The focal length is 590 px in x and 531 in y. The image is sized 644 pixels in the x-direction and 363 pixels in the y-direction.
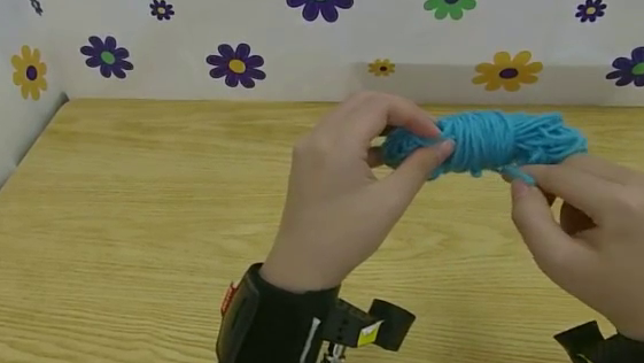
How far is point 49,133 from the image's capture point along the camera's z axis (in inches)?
27.47

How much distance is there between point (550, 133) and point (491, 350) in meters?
0.223

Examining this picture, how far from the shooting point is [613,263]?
277 millimetres

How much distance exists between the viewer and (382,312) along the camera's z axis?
337 mm

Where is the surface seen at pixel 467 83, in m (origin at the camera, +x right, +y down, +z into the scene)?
(0.161, -0.121, 0.662)

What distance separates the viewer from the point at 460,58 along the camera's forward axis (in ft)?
2.091

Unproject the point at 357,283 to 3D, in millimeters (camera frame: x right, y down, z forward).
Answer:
(30, 99, 508)

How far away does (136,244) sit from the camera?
550 millimetres

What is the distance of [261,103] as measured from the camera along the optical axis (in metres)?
0.714

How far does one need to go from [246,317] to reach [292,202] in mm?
67

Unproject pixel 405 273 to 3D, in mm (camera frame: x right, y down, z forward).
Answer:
(73, 89, 511)

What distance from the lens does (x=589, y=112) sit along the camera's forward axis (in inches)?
27.46

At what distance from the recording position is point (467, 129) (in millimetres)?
319

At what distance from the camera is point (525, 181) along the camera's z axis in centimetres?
30.1
